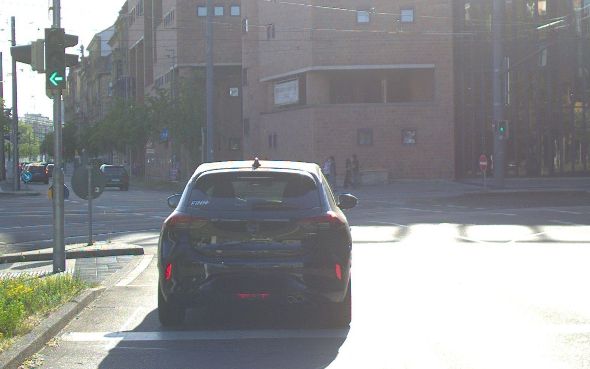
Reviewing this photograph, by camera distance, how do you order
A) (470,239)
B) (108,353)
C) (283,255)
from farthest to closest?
(470,239) → (283,255) → (108,353)

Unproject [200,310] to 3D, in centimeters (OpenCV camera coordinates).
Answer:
(-81, 108, 1171)

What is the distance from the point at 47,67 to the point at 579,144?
187ft

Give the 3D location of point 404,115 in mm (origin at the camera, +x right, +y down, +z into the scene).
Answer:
(6017, -3765, 74527)

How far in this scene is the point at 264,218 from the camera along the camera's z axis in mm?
11296

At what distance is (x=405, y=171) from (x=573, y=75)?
10.3 m

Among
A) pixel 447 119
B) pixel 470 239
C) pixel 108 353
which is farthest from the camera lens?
pixel 447 119

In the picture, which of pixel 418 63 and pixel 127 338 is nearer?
pixel 127 338

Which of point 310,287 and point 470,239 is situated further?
point 470,239

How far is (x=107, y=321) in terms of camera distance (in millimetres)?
12351

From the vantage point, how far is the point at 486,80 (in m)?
74.7

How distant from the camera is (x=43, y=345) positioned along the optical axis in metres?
10.3

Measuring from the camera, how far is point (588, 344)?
435 inches

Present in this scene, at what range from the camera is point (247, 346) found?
35.6 ft

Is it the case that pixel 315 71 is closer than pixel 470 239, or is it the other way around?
pixel 470 239

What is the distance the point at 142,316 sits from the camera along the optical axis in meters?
12.7

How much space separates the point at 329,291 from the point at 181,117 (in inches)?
2698

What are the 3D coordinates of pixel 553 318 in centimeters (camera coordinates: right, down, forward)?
(243, 125, 1282)

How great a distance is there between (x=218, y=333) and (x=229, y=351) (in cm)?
105

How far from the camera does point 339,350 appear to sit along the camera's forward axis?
10.7 metres

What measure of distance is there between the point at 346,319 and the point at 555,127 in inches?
2470

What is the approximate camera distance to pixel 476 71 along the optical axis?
74712 millimetres

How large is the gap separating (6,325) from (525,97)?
210 ft
